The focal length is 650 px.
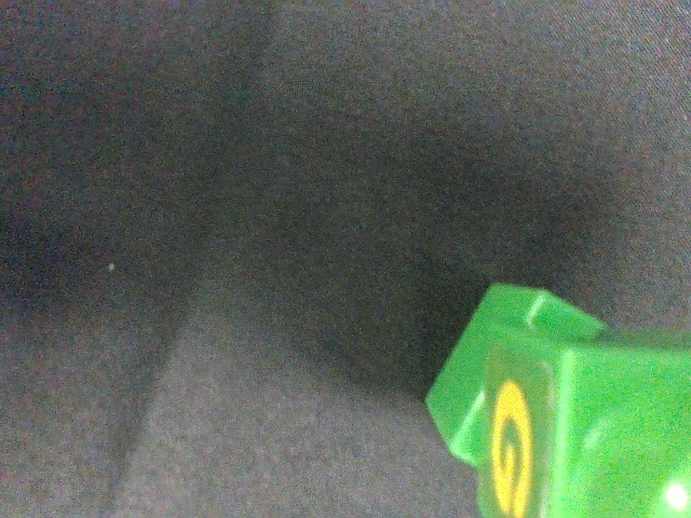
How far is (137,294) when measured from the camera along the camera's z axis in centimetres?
14.6

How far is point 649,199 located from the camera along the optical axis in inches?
5.66

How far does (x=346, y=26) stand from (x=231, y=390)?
3.31 inches

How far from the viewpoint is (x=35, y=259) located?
0.146 m

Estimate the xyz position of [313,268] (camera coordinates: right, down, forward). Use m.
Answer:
(-0.007, 0.002, 0.145)

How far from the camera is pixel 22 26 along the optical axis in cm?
14.5

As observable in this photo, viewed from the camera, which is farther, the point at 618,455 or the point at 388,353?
the point at 388,353

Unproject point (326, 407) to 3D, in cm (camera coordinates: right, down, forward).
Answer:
(-0.4, 3.3, 14.5)

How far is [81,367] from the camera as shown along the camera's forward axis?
146mm

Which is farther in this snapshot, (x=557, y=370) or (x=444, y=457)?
(x=444, y=457)

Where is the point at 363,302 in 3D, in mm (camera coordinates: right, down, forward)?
(4, 9, 145)

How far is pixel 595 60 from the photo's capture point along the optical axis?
144 mm

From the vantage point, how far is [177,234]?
0.145 m

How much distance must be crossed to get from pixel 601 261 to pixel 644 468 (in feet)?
0.270

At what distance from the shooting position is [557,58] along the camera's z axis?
0.471ft

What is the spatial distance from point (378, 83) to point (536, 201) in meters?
0.043

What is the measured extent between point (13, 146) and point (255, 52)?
0.057 meters

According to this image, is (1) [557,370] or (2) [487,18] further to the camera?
(2) [487,18]

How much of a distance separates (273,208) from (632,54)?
8.5cm

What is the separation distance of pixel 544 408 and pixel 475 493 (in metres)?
0.080

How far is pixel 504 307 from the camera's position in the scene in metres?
0.121
